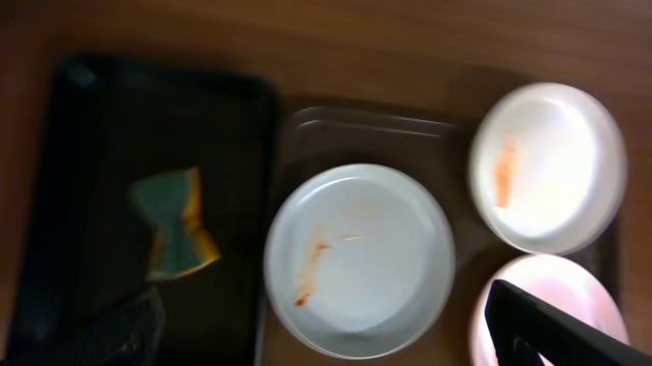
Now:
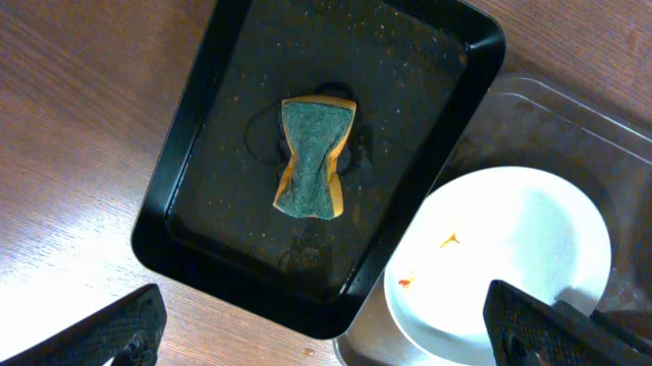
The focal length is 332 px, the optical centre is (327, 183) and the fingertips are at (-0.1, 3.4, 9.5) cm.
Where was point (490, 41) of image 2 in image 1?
[264, 93]
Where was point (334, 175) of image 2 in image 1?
[200, 230]
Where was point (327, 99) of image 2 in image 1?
[166, 172]
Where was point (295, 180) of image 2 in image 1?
[165, 245]
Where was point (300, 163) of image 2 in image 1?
[162, 229]
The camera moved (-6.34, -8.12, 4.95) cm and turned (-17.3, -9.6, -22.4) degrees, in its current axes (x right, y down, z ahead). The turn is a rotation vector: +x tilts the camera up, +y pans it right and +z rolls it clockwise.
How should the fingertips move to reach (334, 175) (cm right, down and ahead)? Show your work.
Match in image 1: (200, 230)
Lens distortion: small
With the camera's turn undone = (200, 230) rotated by (17.3, 9.6, 22.4) degrees = (269, 91)
Parallax in y = 91 - 175 = -84 px
Pixels from centre = 91 - 183 = -92 px
Depth = (focal length · move down - pixels from centre · move ahead) / parallax = (332 · (-8.12) - (-92) · 4.95) / (-84) = (-2695.84 - (-455.4)) / (-84) = -2240.44 / (-84) = 26.7 cm
Right of the camera = (x - centre x) · depth / focal length = (334 - 327) · 26.7 / 332 = 0.6 cm
Down from the camera = (y - centre y) · depth / focal length = (175 - 183) · 26.7 / 332 = -0.6 cm
Offset = (right, down, depth) - fingertips = (0.6, -0.6, 26.7) - (-0.1, 3.4, 9.5) = (0.7, -4.0, 17.2) cm
If I closed now, would that point be between the fingertips? no
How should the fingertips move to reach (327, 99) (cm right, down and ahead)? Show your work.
Match in image 1: (166, 172)
Lens distortion: small
With the camera's turn undone = (166, 172) rotated by (17.3, 9.6, 22.4) degrees = (255, 21)
Parallax in y = 21 - 99 = -78 px
Pixels from centre = 21 - 183 = -162 px
Depth = (focal length · move down - pixels from centre · move ahead) / parallax = (332 · (-8.12) - (-162) · 4.95) / (-78) = (-2695.84 - (-801.9)) / (-78) = -1893.94 / (-78) = 24.3 cm
Right of the camera = (x - centre x) · depth / focal length = (327 - 327) · 24.3 / 332 = 0.0 cm
Down from the camera = (y - centre y) · depth / focal length = (99 - 183) · 24.3 / 332 = -6.1 cm
Offset = (right, down, depth) - fingertips = (0.0, -6.1, 24.3) - (-0.1, 3.4, 9.5) = (0.1, -9.5, 14.8) cm
If I closed now, would that point be between the fingertips? no
